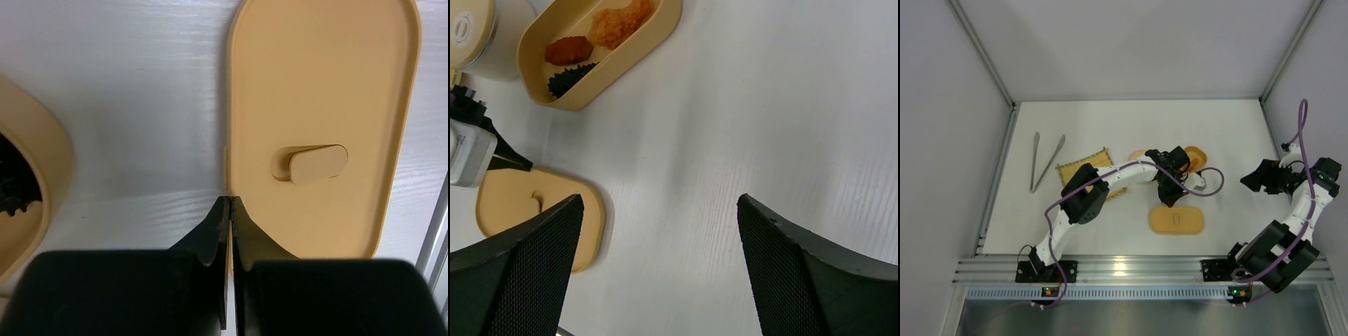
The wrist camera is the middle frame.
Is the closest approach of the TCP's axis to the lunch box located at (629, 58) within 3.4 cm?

nope

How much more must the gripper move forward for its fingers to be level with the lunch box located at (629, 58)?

19.8 cm

